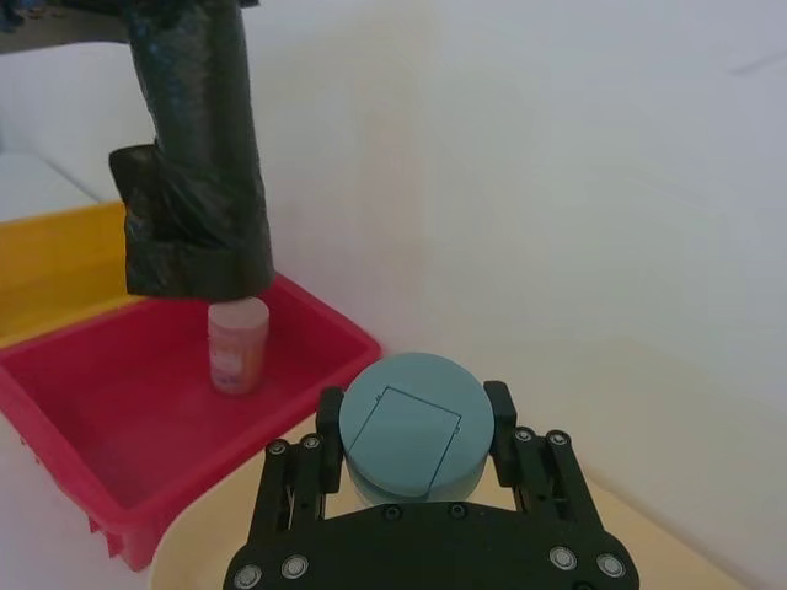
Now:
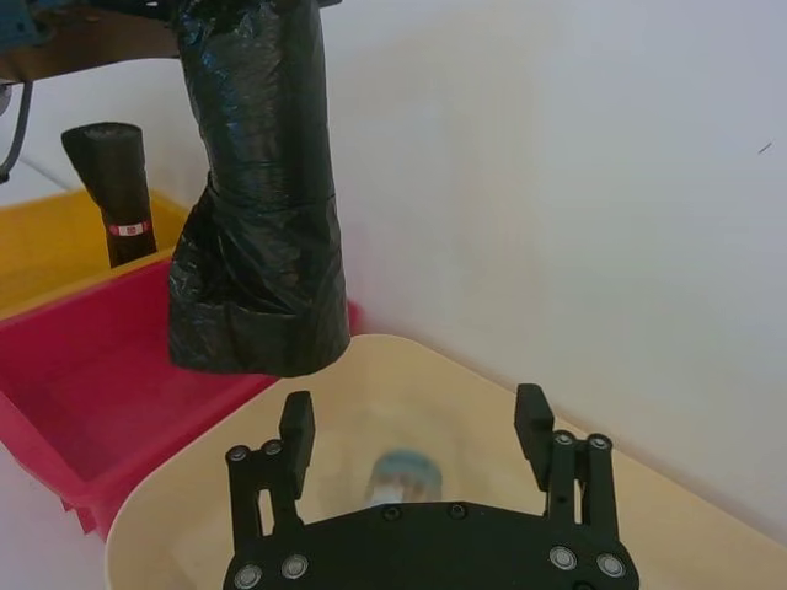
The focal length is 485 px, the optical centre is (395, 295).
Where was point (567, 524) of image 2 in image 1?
on the gripper
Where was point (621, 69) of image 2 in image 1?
[664, 152]
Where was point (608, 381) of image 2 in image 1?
[626, 438]
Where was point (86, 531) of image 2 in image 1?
[112, 554]
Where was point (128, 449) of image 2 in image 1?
[152, 472]
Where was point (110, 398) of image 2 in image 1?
[135, 418]
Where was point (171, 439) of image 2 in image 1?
[205, 470]
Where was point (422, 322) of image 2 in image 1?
hidden
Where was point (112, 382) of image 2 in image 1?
[137, 402]
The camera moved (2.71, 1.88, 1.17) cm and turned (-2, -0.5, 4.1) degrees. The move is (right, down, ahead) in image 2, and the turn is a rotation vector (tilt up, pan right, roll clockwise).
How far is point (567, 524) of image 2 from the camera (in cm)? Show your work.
In image 1: it moves with the camera, so can't triangulate
Estimated depth ≈ 10.7 cm
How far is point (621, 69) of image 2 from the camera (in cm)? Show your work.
In image 1: (664, 152)
Lens distortion: small
Without the rotation = (664, 152) rotated by (2, 0.5, -4.1) degrees = (661, 113)
Shift in y = 113 - 69 = 44 px
Pixels from centre = 113 - 295 = -182 px
Depth = (focal length * move down - pixels from centre * move ahead) / shift = (485 * 1.88 - (-182) * 1.17) / 44 = (911.8 - (-212.94)) / 44 = 1124.74 / 44 = 25.6 cm
